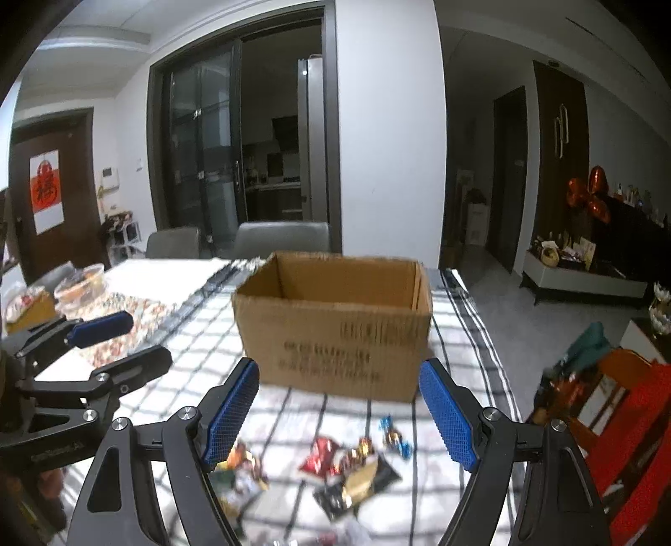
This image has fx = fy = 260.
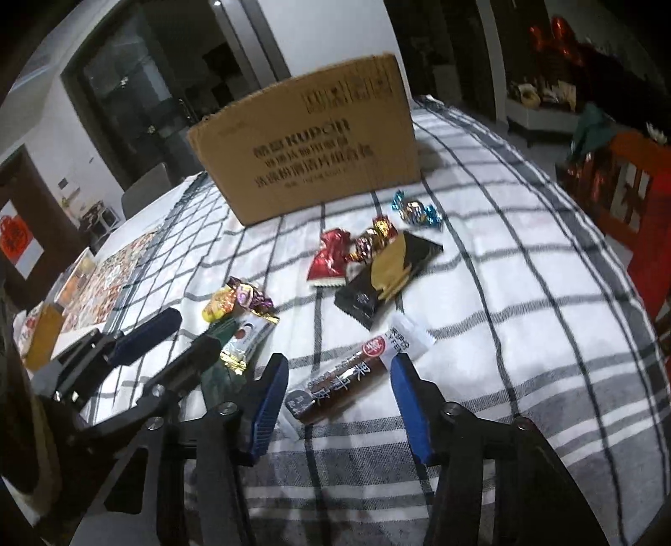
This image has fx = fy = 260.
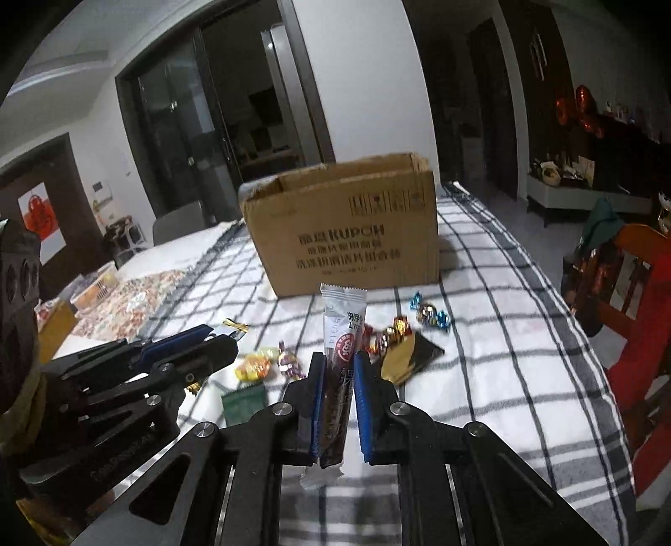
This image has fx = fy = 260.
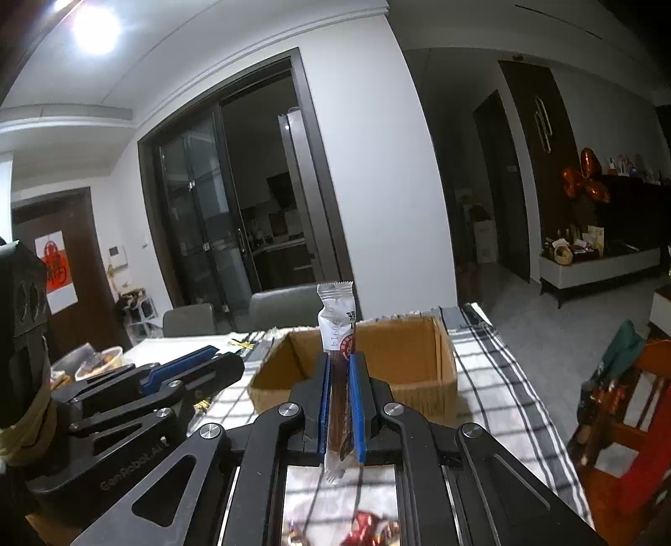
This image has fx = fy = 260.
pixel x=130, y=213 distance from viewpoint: 166 centimetres
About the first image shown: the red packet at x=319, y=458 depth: 24 centimetres
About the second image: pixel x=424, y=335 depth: 16 centimetres
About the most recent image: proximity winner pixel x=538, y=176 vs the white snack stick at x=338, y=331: the white snack stick at x=338, y=331
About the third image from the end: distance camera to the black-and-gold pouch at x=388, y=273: 19 centimetres
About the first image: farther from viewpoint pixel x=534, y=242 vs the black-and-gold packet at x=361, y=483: pixel x=534, y=242
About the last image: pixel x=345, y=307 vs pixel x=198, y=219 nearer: pixel x=345, y=307
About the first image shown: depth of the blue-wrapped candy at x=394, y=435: 26 centimetres
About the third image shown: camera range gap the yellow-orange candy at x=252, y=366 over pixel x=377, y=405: 18 centimetres
